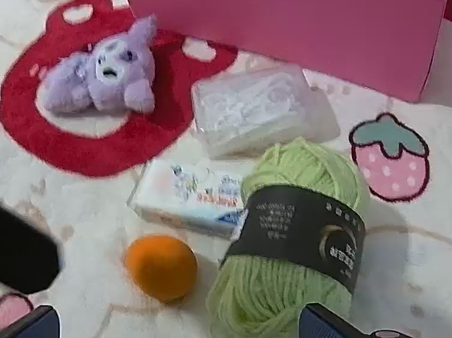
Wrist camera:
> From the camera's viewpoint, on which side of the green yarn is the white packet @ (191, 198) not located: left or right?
Right
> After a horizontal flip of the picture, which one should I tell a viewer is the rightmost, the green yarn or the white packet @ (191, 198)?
The white packet
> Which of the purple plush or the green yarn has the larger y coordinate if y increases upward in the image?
The purple plush
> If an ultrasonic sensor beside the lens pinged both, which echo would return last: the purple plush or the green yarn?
The purple plush
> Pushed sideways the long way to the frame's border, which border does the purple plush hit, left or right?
Right
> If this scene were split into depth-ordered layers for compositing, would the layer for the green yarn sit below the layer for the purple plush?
No
